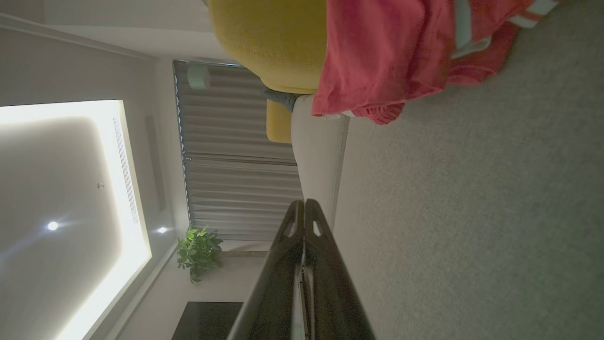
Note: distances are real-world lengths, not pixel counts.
How far is it from the spot at (x=128, y=51) over to the spot at (x=253, y=105)?
5.4 ft
depth of the potted plant at (x=198, y=252)
11.6 ft
Estimate depth: the spot at (x=287, y=104).
8.0 ft
